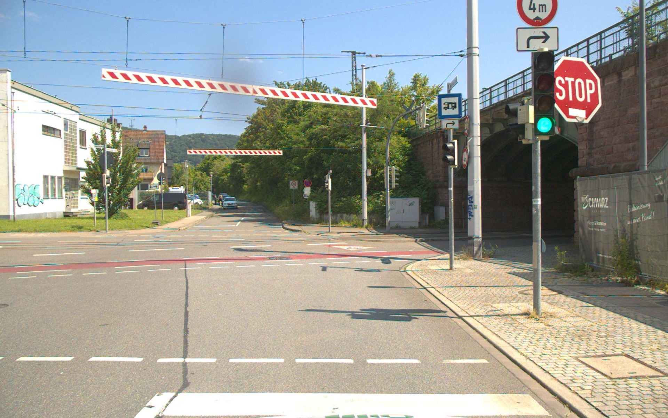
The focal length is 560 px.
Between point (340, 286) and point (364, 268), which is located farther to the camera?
point (364, 268)

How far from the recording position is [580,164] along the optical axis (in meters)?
19.6

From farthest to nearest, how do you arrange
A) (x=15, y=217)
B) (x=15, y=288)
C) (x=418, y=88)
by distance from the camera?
(x=418, y=88)
(x=15, y=217)
(x=15, y=288)

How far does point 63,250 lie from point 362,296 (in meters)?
12.9

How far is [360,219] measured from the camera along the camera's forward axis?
3581 cm

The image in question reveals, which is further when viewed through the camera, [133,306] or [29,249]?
[29,249]

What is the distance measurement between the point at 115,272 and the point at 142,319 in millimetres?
5627

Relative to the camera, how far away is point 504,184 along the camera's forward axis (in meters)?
35.2

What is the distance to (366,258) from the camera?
1692 cm

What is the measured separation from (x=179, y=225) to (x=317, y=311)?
1165 inches

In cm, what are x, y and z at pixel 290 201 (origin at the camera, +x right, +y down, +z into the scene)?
(-451, -38, 5180)

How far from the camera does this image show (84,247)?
777 inches

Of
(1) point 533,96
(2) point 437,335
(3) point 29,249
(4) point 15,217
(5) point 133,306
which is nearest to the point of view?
(2) point 437,335

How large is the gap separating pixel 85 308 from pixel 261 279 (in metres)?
4.06

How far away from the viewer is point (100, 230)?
98.7 feet

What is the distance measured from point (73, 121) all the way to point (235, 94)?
3463 cm

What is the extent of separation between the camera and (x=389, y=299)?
31.6ft

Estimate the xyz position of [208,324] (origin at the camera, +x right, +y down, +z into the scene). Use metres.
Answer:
(-1.71, 1.48, 7.34)

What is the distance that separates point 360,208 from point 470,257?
19719mm

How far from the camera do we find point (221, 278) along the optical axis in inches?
475

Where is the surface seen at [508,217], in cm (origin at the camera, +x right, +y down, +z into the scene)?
(1067, 70, 3554)

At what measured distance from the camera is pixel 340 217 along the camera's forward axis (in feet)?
119
